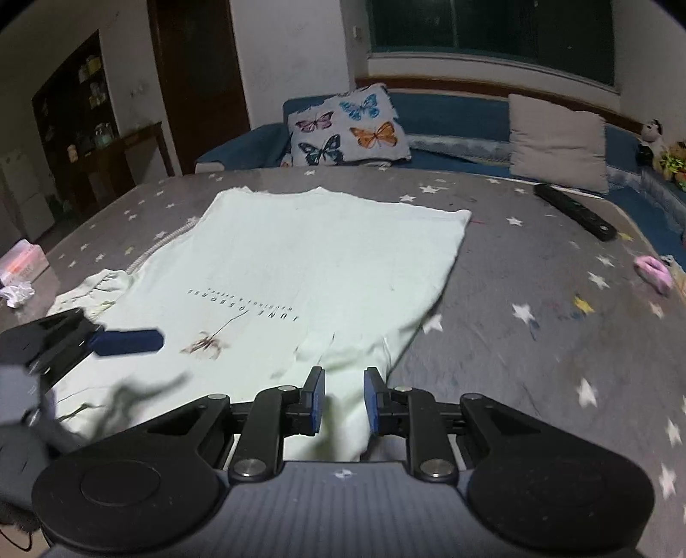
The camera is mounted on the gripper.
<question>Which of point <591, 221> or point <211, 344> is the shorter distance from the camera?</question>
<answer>point <211, 344></answer>
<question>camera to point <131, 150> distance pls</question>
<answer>roughly 249.1 centimetres</answer>
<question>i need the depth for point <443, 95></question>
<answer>roughly 146.2 centimetres</answer>
